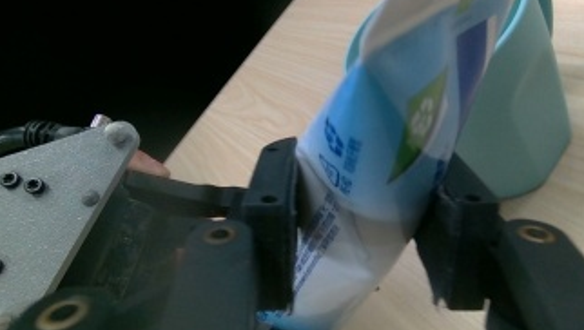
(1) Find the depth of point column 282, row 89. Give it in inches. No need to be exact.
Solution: ~17 inches
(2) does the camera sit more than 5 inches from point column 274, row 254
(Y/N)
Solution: N
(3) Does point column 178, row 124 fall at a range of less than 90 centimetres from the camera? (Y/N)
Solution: N
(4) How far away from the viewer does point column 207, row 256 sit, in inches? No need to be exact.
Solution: ~3 inches
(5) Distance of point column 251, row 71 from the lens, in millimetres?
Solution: ~531 millimetres
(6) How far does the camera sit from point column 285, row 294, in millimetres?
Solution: ~84 millimetres
